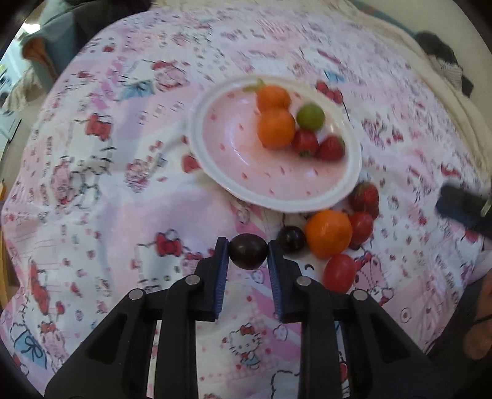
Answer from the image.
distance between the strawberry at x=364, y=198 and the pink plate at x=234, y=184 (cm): 13.1
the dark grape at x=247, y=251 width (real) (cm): 2.4
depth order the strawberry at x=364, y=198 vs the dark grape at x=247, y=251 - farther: strawberry
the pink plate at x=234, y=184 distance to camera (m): 0.161
